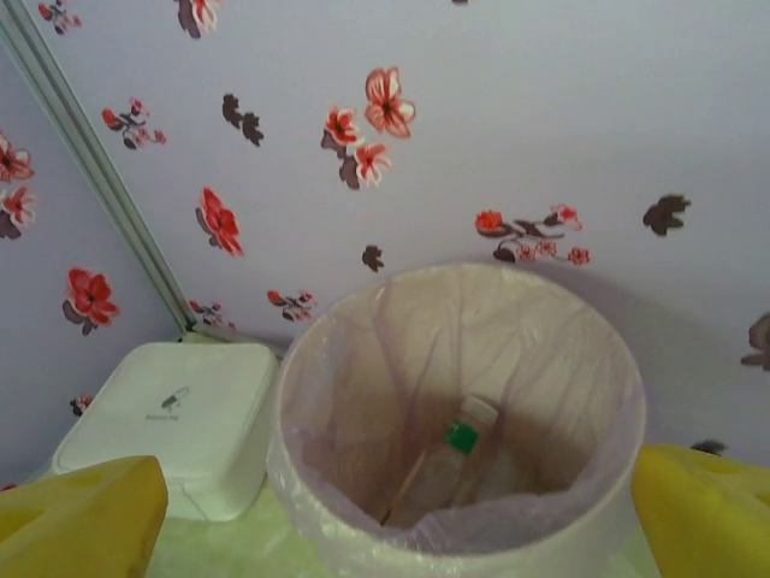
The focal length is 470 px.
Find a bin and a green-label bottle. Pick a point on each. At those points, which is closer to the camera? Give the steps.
Bin: at (349, 361), depth ≈ 43.6 cm
Green-label bottle: at (463, 452), depth ≈ 49.7 cm
Compare the depths: 43.6 < 49.7
Closer: bin
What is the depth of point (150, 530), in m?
0.090
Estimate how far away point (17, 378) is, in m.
0.703
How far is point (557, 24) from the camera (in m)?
0.361
